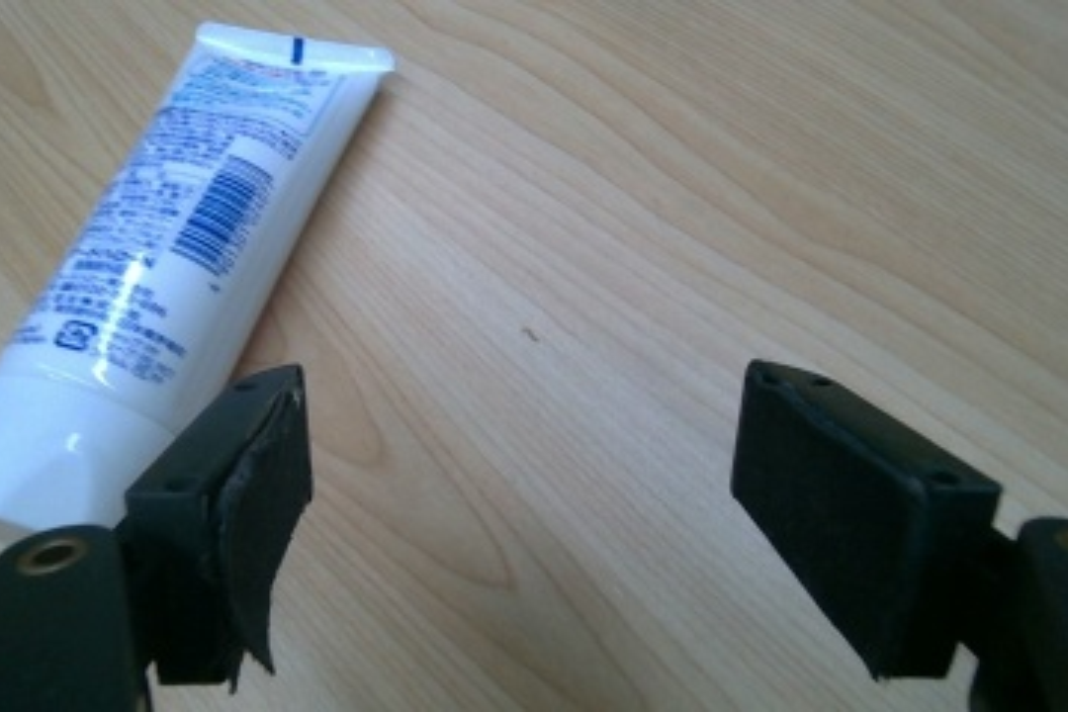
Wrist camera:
Q: Would you mind estimating how wide the barcode is?
A: 0.011 meters
Q: Not the pixel distance, the real one: how far is the white toothpaste tube at [117, 363] from the barcode at [209, 244]?
A: 0.032 meters
